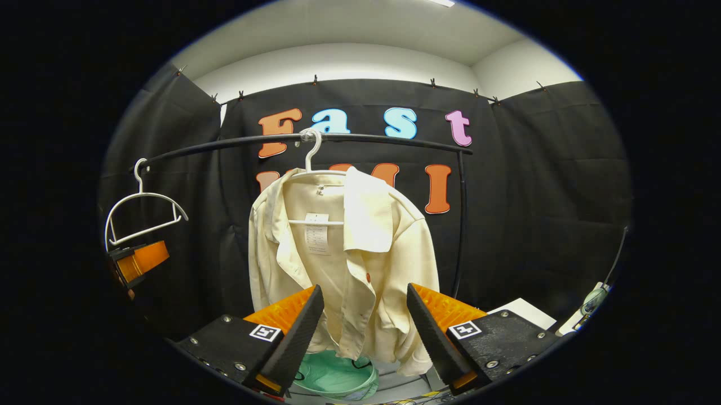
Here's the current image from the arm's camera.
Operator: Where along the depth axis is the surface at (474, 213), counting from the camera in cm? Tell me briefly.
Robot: From the lens, the surface at (474, 213) is about 103.2 centimetres away.
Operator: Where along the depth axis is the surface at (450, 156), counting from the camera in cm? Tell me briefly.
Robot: From the lens, the surface at (450, 156) is about 99.3 centimetres away.
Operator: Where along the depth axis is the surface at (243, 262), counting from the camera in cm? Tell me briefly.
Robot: From the lens, the surface at (243, 262) is about 96.9 centimetres away.
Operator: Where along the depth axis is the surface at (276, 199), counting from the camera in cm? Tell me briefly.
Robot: From the lens, the surface at (276, 199) is about 31.0 centimetres away.
